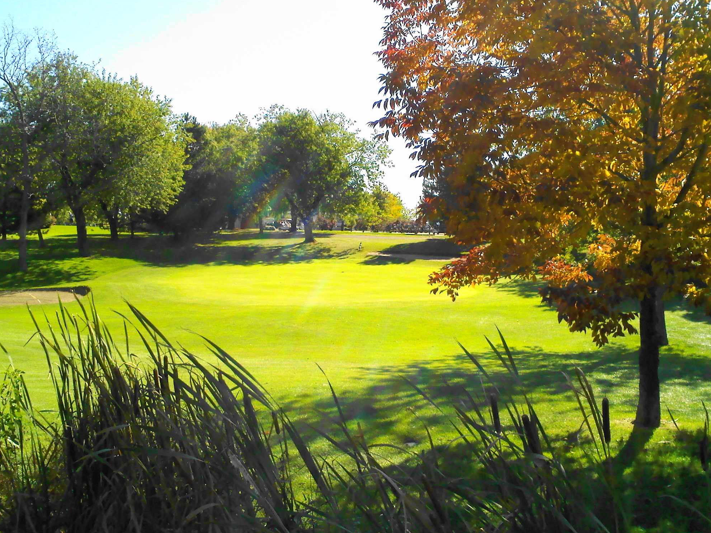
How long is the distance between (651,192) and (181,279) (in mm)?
29778

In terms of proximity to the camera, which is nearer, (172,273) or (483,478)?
(483,478)

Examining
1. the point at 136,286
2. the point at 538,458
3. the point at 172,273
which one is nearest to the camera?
the point at 538,458

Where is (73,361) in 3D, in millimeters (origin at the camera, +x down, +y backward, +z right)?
(516, -3260, -1536)

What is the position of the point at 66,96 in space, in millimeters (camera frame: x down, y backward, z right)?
(-9884, -34861, -16814)

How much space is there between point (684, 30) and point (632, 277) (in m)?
2.33

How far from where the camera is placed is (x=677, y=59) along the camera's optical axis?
6087 mm

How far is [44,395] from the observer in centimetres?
735

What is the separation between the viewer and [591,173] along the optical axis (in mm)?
5372

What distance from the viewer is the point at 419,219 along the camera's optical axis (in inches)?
269

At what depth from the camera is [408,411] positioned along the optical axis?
7.21 m

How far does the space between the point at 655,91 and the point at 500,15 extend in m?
1.71

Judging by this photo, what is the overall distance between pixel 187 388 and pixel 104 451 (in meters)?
0.45

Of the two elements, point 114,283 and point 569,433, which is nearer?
point 569,433

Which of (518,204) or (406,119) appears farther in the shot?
(406,119)

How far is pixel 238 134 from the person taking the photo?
64.8 m

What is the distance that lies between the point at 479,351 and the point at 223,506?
44.5 feet

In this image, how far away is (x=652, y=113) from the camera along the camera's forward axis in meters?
5.93

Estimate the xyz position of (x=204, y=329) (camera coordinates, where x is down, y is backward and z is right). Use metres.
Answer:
(1.83, -17.45, -4.39)

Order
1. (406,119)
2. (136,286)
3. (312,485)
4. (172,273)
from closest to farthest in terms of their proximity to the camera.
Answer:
1. (312,485)
2. (406,119)
3. (136,286)
4. (172,273)

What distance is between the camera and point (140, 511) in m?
2.93

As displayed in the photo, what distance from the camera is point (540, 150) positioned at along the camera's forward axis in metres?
5.86

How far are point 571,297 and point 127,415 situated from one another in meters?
4.84
